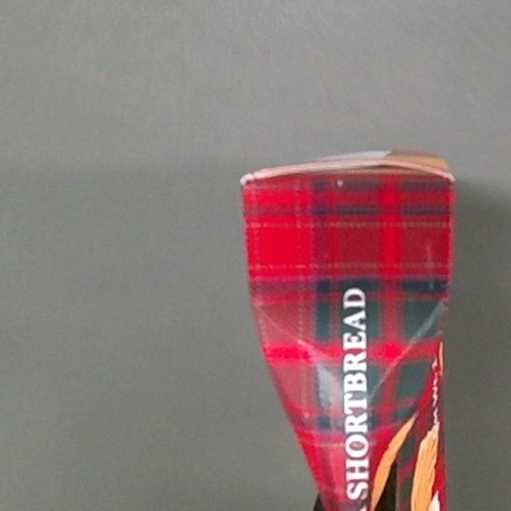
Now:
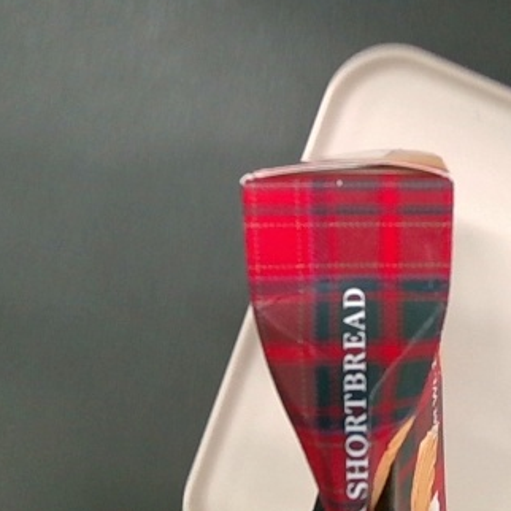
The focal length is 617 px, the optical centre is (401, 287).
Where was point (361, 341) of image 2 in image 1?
moved
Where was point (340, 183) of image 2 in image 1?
moved
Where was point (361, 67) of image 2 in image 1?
out of view
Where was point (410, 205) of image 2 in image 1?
moved
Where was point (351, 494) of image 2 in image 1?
moved
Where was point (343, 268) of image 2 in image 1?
moved
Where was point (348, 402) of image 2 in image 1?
moved
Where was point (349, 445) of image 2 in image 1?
moved
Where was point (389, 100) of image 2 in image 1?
out of view
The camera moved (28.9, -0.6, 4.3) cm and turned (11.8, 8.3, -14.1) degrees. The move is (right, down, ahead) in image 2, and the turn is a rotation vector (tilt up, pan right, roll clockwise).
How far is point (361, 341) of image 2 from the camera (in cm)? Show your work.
Match in image 1: it moved, so can't triangulate
Depth ≈ 12.0 cm
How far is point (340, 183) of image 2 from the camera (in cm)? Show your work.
Match in image 1: it moved, so can't triangulate
Depth ≈ 11.6 cm
